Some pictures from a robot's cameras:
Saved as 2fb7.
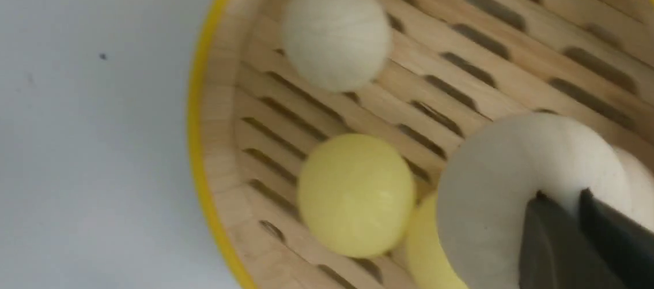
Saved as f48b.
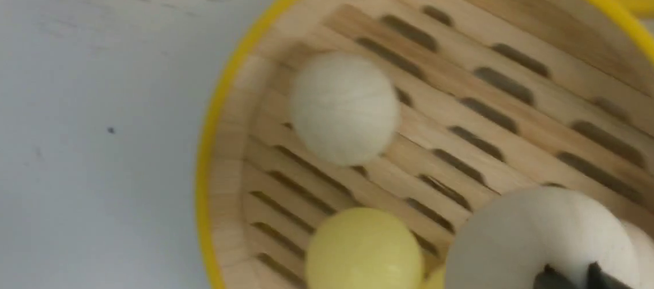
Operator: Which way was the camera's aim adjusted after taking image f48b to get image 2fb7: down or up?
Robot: Down
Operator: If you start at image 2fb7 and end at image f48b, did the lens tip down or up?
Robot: Up
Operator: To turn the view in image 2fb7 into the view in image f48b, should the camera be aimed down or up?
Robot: Up
